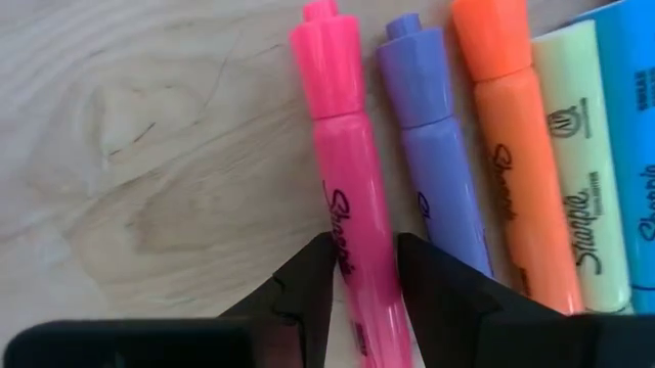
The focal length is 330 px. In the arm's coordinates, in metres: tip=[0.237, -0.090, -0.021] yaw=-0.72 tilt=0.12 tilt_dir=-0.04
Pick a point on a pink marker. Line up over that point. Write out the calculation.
Pink marker: at (348, 194)
Where the gripper would land: (360, 245)
Error right in the image ≈ -0.006 m
Error up in the image ≈ 0.022 m
Image right, in the arm's axes = (cos(yaw), sin(yaw)) = (cos(-0.72), sin(-0.72)) = (0.752, -0.659)
Image up, in the arm's axes = (-sin(yaw), cos(yaw)) = (0.659, 0.752)
Move = error right · image right + error up · image up = -0.006 · (0.752, -0.659) + 0.022 · (0.659, 0.752) = (0.010, 0.020) m
Goal = tip + move = (0.237, -0.090) + (0.010, 0.020) = (0.247, -0.070) m
Length of the move = √(0.010² + 0.020²) = 0.022 m
Lined up before the move (within 0.02 m)? 0.022 ≥ 0.02, so no
